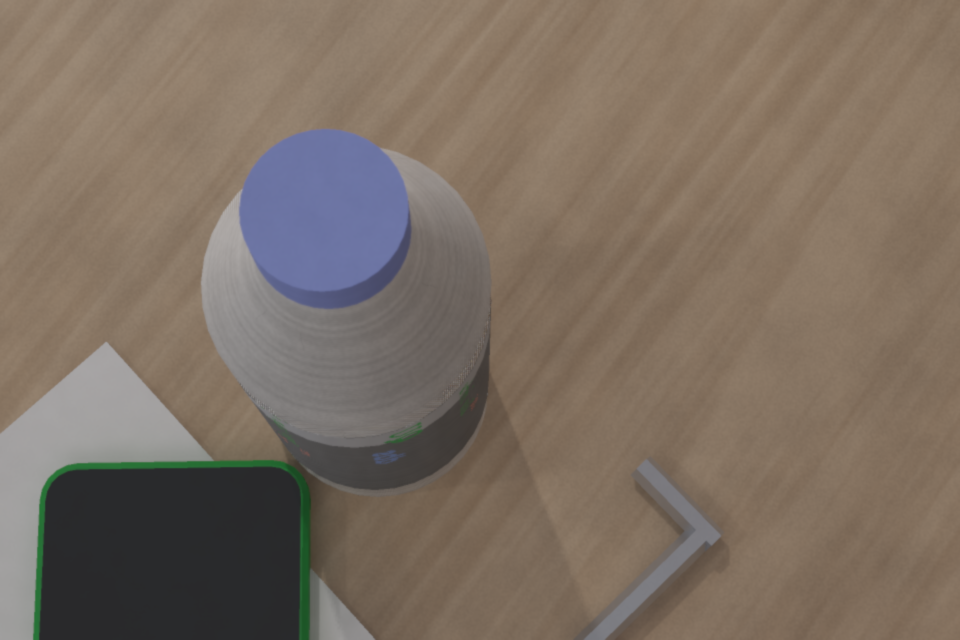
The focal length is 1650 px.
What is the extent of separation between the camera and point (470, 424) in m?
0.415

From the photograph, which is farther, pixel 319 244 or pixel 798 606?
pixel 798 606

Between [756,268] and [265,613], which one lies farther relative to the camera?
[756,268]

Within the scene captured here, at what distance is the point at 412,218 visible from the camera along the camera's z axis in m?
0.314

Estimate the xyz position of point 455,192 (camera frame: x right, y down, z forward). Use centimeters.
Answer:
(-0.5, -2.7, 34.3)

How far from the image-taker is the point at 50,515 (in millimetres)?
435

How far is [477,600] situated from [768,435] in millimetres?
91

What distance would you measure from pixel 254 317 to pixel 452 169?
0.520 ft

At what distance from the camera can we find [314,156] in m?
0.293

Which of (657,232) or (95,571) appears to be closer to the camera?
(95,571)

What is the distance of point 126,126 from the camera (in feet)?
1.543

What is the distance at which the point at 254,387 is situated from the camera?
333mm

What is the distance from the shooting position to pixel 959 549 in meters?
0.443

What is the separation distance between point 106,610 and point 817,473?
0.633 feet

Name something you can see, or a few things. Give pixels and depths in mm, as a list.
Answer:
- bottle (354, 310): 307 mm

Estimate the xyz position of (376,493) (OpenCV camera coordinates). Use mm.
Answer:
(-28, 46, 439)

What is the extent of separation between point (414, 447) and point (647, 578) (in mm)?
90

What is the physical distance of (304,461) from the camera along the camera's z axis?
418mm
